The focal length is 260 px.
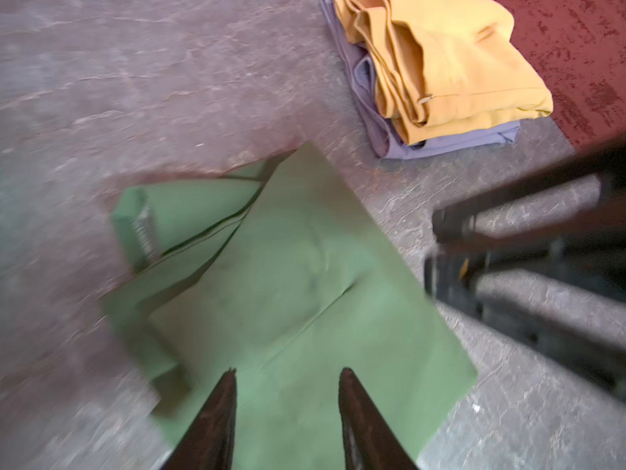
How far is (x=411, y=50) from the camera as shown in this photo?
11.37 inches

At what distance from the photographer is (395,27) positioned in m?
0.293

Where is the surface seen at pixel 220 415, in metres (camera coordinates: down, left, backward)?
(0.047, 0.026, -0.071)

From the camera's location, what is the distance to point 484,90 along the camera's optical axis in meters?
0.297

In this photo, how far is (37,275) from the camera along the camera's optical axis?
168mm

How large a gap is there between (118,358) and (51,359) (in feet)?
0.131

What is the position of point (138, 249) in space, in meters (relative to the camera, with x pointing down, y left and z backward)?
(0.011, 0.139, -0.197)

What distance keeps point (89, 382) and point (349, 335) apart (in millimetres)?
181

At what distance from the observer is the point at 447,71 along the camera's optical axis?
285 mm

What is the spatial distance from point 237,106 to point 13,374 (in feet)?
0.865

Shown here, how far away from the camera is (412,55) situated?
28.8cm

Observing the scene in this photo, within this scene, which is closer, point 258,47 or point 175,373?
point 175,373

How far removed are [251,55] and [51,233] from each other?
0.255 m

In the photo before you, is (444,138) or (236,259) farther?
(444,138)

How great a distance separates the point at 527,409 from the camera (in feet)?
0.883

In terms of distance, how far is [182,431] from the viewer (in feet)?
0.508

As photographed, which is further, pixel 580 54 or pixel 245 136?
pixel 580 54

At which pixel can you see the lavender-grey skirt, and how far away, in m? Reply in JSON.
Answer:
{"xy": [463, 140], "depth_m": 0.332}
